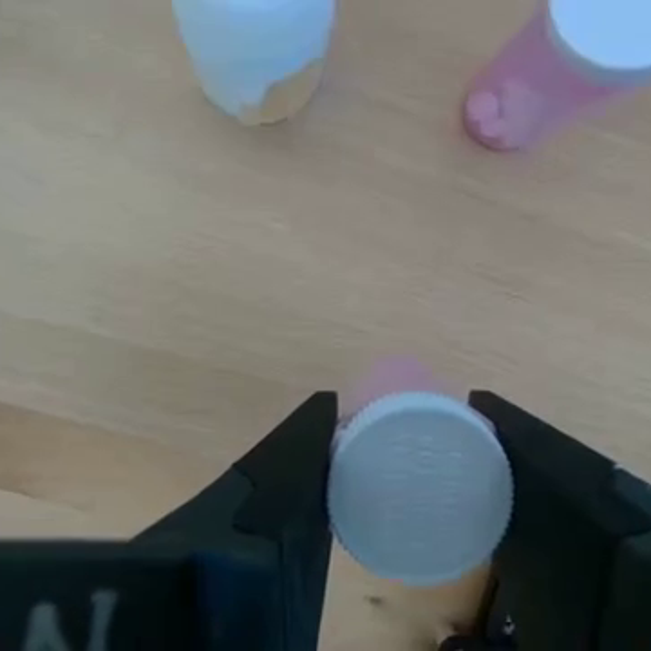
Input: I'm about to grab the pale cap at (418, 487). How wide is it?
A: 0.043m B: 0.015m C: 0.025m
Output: C
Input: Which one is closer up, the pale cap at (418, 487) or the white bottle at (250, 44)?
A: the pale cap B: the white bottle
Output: A
